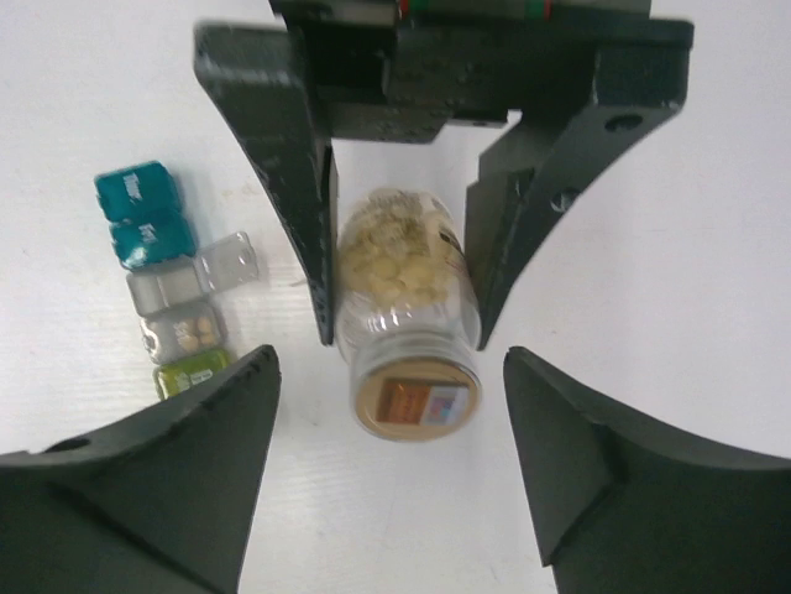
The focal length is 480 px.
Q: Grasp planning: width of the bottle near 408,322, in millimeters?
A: 48 mm
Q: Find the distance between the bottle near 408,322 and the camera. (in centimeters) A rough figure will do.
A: 14 cm
